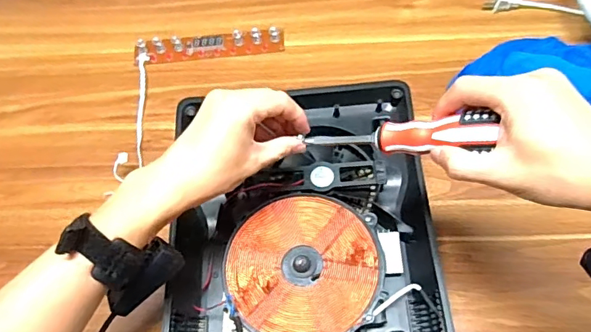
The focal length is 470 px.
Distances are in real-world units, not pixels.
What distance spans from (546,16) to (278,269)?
51.8 cm

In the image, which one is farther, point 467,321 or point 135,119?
point 135,119

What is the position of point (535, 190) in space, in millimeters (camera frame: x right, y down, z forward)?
(151, 16, 292)

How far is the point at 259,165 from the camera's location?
41.1cm

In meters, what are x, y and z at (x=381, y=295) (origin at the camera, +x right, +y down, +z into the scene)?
(0.085, 0.127, 0.447)

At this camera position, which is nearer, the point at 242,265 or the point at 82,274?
the point at 82,274

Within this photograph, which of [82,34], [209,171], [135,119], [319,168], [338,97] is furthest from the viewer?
[82,34]

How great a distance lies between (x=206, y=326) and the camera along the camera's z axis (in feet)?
1.567

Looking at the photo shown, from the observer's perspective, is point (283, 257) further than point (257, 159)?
Yes

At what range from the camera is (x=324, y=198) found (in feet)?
1.649

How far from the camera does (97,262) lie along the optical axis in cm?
34.8

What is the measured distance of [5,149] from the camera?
0.638 metres

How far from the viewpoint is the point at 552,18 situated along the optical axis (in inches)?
26.23

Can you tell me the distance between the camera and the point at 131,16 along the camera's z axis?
2.437ft

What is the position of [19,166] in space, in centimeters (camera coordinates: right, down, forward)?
(-35.5, 0.4, 63.0)

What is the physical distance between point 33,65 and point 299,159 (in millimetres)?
405

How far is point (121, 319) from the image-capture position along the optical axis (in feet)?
1.607

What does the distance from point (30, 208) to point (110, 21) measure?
0.301 metres

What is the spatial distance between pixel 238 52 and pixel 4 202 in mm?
357

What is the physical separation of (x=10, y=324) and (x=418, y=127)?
319 millimetres

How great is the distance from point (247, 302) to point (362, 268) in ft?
0.384

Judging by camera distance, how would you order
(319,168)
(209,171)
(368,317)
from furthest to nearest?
(319,168) > (368,317) > (209,171)

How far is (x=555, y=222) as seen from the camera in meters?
0.517
